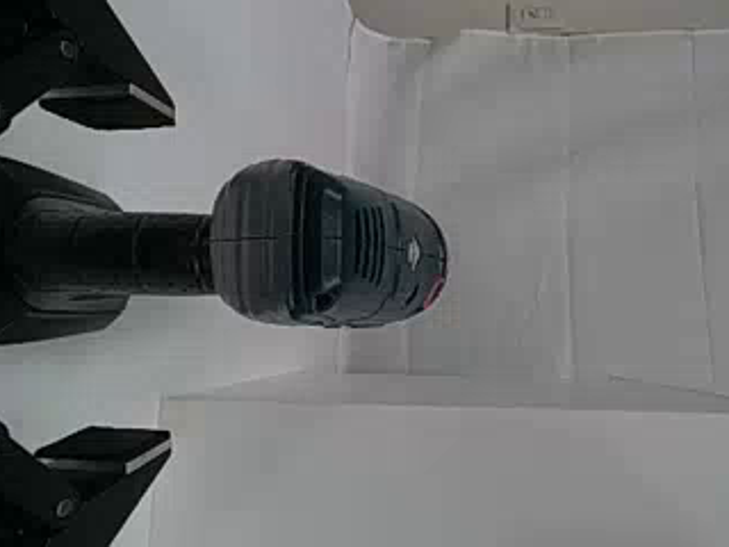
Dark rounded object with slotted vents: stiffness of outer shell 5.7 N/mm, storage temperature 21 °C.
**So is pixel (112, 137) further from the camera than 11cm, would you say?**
Yes

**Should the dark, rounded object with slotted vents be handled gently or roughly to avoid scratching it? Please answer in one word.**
Gently

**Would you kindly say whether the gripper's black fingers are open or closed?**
Open, spread apart

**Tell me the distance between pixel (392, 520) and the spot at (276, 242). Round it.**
Roughly 23cm

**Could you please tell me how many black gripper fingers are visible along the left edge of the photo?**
There are two black gripper fingers visible.

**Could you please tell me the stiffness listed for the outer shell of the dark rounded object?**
5.7 N/mm

